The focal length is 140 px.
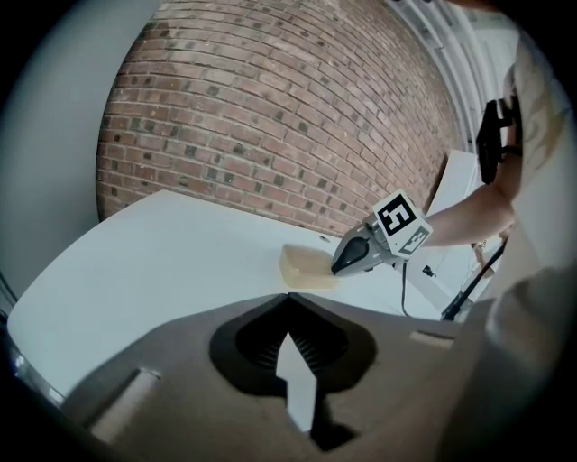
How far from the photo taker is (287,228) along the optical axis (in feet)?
1.908

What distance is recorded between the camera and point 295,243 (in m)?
0.491

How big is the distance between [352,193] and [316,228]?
27.2 centimetres

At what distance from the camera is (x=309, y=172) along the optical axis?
0.560 meters

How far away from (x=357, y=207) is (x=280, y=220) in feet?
1.472

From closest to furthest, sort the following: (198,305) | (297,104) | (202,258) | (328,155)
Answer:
(198,305) < (202,258) < (297,104) < (328,155)

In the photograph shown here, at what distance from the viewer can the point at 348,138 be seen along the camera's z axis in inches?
20.72

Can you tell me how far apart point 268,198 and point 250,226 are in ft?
0.533

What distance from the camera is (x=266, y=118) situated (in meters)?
0.414

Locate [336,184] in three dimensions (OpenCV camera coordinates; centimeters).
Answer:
(23.0, -21.5, 62.2)

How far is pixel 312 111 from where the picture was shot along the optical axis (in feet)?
1.434

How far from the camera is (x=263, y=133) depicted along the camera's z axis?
0.439 meters

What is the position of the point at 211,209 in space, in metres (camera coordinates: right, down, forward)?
(-0.277, -0.068, 0.445)

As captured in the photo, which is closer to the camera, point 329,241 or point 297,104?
point 297,104

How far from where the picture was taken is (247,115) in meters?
0.390

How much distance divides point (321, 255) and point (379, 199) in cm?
65.0

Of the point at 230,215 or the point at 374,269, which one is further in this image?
the point at 374,269
